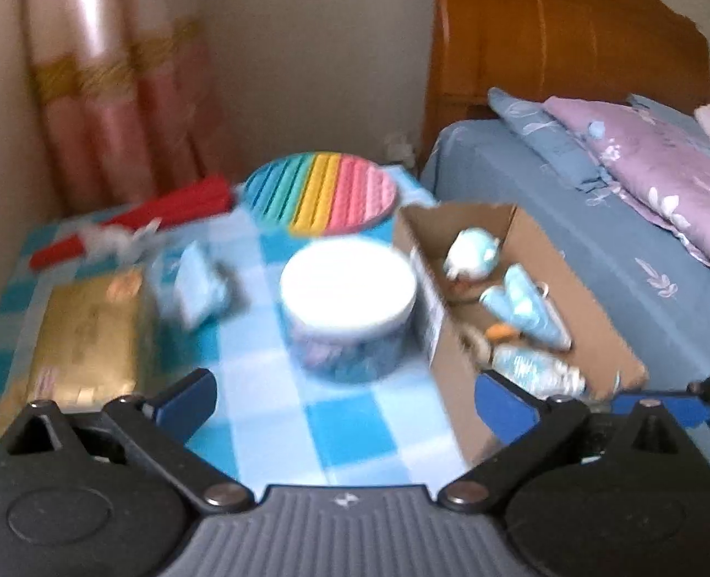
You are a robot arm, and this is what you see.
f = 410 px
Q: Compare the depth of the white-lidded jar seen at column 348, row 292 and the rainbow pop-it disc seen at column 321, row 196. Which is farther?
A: The rainbow pop-it disc lies farther out.
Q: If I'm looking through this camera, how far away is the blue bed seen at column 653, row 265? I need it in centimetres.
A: That's 63.2cm.
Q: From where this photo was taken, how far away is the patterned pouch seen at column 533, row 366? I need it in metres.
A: Approximately 0.288m.
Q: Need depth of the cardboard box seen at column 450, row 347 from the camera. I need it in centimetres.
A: 26.8cm, roughly.
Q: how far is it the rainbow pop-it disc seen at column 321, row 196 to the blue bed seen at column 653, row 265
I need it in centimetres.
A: Somewhere around 63.2cm.
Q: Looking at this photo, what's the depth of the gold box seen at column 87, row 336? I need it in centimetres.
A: It's roughly 25.1cm from the lens.
